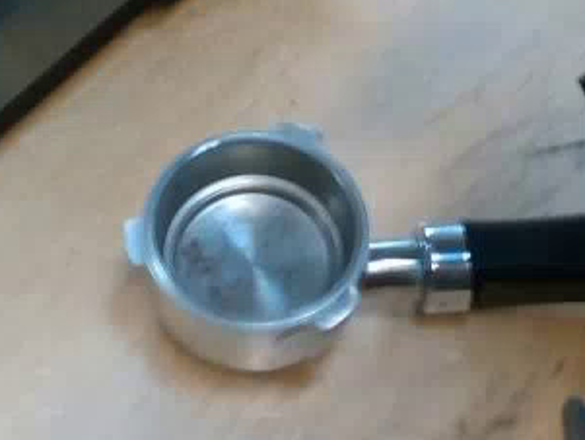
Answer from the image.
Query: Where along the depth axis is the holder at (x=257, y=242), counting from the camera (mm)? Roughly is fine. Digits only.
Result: 325
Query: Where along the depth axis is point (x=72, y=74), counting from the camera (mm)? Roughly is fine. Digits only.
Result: 379
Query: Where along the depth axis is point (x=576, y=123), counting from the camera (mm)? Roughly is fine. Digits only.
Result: 392
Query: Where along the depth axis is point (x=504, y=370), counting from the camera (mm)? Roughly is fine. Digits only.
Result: 335
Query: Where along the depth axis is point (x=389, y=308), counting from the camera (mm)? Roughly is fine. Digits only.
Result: 342
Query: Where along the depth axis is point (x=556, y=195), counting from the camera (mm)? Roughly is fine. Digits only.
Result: 374
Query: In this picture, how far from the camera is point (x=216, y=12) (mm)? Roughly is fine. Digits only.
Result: 403
